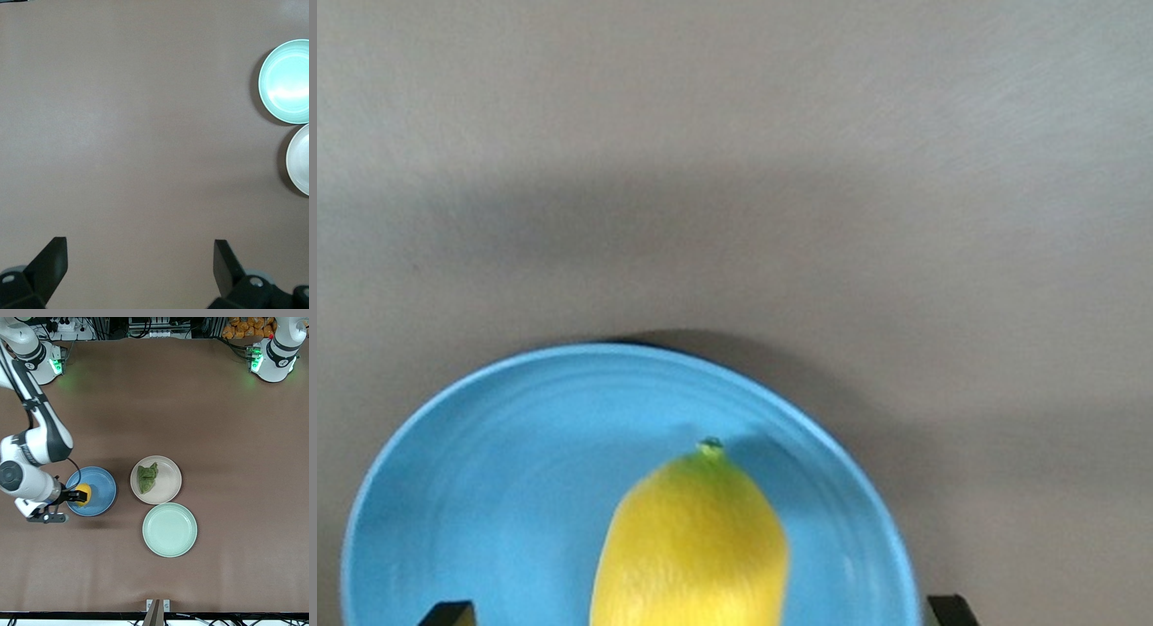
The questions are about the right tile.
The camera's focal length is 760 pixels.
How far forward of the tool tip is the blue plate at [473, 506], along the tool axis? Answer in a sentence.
Projected onto the approach axis, the distance from the fingertips to the blue plate at [473, 506] comes to 4.1 inches.
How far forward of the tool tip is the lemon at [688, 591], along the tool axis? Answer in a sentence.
Projected onto the approach axis, the distance from the fingertips to the lemon at [688, 591] comes to 1.7 inches.
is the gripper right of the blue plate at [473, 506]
Yes.
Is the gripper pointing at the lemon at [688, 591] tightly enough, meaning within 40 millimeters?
Yes.
